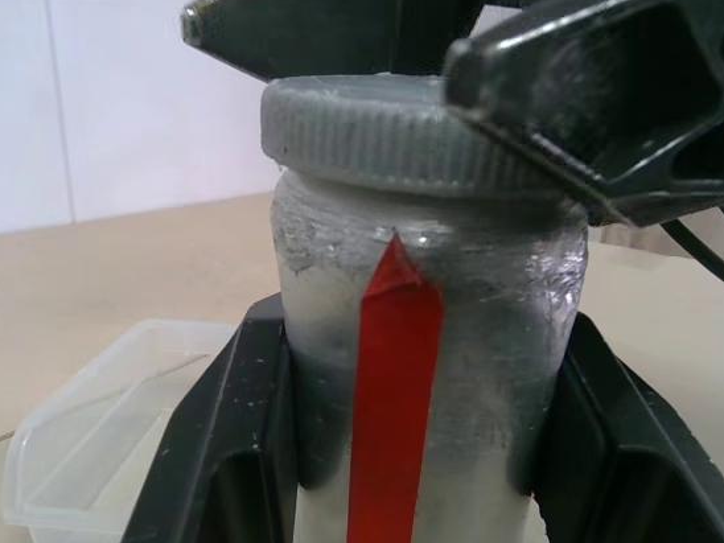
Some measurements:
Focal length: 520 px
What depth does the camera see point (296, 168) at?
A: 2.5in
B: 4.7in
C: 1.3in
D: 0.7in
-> A: 2.5in
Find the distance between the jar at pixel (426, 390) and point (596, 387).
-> 0.9in
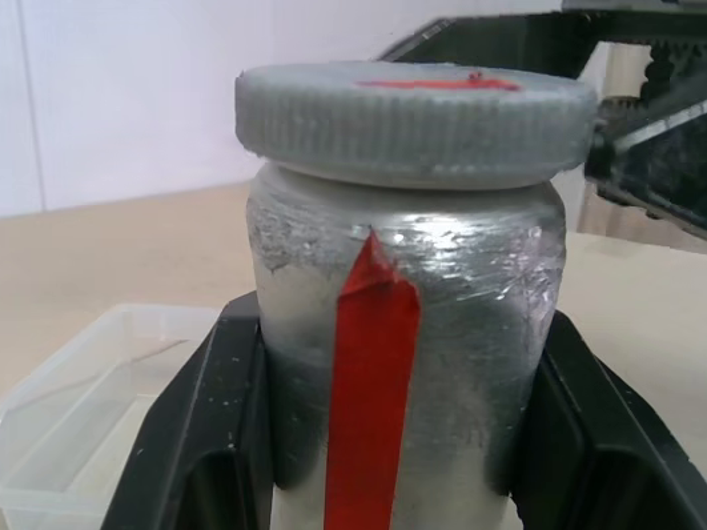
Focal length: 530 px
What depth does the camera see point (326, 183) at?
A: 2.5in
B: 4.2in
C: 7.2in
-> A: 2.5in
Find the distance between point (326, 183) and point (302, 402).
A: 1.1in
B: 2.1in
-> A: 1.1in
